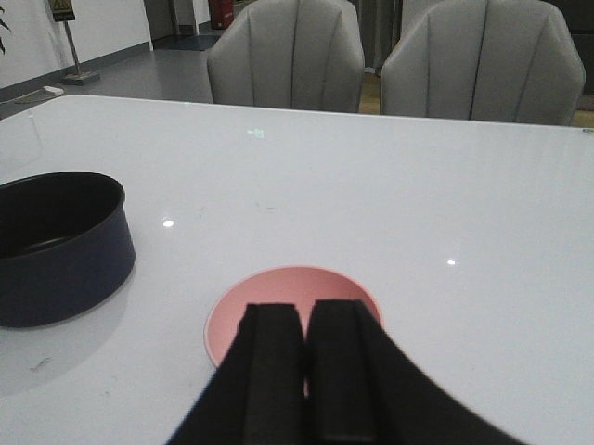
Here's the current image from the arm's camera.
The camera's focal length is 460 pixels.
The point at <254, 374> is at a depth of 9 cm.
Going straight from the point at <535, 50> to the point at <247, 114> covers 74 cm.
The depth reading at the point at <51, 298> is 42 cm.
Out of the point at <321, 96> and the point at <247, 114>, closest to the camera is the point at <247, 114>.
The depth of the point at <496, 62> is 119 cm.
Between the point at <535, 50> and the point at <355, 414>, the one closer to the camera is the point at <355, 414>.
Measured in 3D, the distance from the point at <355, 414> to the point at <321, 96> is 135 cm.
